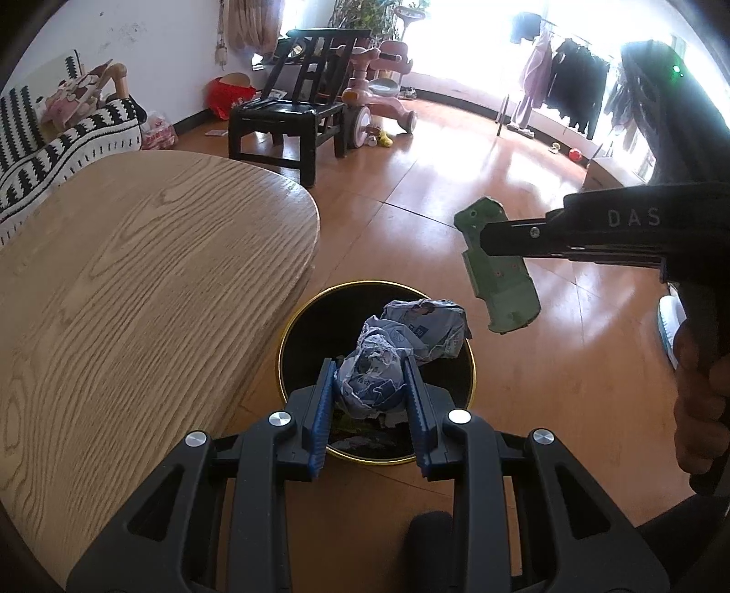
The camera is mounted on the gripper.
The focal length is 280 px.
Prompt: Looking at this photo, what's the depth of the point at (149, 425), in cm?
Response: 8.6 cm

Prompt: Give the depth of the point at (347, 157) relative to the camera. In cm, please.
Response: 119.9 cm

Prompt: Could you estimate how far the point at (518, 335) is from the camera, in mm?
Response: 679 mm

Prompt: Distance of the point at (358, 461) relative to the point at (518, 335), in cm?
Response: 60.7 cm

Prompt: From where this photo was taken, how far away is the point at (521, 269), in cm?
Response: 14.1 cm

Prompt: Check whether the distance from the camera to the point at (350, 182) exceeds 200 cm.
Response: nope

